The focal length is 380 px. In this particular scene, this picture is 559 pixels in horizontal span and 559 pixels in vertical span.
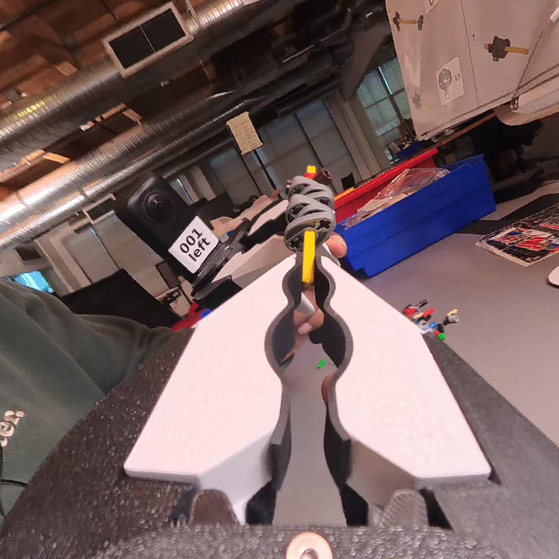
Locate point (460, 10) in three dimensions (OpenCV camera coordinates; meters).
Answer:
(0.180, -0.260, 0.365)

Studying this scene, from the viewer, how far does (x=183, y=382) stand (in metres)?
0.082

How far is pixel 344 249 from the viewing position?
0.246 m

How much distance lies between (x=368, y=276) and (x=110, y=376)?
1.473 feet

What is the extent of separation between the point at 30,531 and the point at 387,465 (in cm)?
5.6

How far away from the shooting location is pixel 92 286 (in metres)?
1.388

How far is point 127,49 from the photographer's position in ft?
11.049

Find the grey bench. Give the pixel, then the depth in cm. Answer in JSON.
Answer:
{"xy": [545, 404], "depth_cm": 21.5}

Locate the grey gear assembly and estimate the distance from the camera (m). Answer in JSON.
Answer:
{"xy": [307, 208], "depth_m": 0.157}

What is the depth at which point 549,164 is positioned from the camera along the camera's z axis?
141.66 inches

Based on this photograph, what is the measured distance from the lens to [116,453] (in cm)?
6.8

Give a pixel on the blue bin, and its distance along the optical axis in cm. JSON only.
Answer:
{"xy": [422, 218], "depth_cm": 66.3}

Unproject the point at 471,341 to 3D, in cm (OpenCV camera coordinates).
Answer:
(17.4, 5.7, 32.2)

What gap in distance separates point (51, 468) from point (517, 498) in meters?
0.077

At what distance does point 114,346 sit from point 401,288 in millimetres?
395

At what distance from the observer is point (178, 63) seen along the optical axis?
12.183 ft

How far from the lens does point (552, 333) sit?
271 mm
